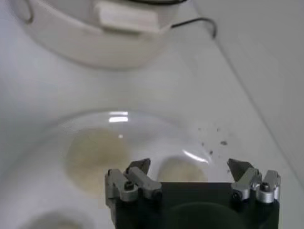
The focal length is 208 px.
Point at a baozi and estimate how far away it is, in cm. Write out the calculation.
Position in the image: (179, 170)
Edges: (159, 169), (201, 169)
Span in the image = 201 − 159 = 42 px
True span ≈ 7.0 cm
Distance = focal length × true span ÷ span in the image = 208 × 7.0 ÷ 42 = 34.7 cm
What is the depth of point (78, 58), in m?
0.345
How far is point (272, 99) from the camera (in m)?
0.484
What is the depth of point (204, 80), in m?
0.487
